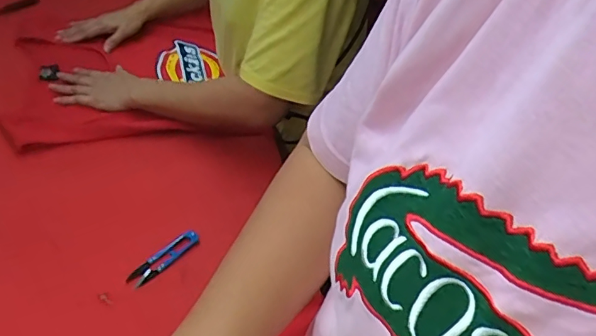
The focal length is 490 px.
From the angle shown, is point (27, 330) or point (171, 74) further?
point (171, 74)

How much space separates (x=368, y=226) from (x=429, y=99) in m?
0.071

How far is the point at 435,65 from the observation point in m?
0.247

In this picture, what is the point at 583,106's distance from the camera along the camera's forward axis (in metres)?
0.177

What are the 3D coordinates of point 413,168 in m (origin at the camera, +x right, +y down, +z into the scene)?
(0.057, 0.000, 0.241)

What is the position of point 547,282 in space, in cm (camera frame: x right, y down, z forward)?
(9.3, 4.3, 18.3)

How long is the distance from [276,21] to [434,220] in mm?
507

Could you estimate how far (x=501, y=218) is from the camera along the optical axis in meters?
0.196

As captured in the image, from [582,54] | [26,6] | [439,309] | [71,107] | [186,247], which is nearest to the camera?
[582,54]

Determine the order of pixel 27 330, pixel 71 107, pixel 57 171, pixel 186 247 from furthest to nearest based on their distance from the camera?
pixel 71 107 > pixel 57 171 > pixel 186 247 > pixel 27 330

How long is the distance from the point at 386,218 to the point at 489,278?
61 millimetres

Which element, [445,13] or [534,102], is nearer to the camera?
[534,102]

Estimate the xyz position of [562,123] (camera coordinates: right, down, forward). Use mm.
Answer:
(98, -17, 181)

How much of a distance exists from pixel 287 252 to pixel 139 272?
0.971ft

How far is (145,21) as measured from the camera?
967 millimetres

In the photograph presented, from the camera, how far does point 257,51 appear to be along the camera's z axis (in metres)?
0.682

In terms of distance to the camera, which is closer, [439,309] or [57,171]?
[439,309]

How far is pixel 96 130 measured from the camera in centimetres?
74.9

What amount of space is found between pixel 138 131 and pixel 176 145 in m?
0.063

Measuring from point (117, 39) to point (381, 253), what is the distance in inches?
32.40

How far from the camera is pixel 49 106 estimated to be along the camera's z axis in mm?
788

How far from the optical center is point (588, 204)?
6.82 inches

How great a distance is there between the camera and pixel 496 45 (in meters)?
0.215
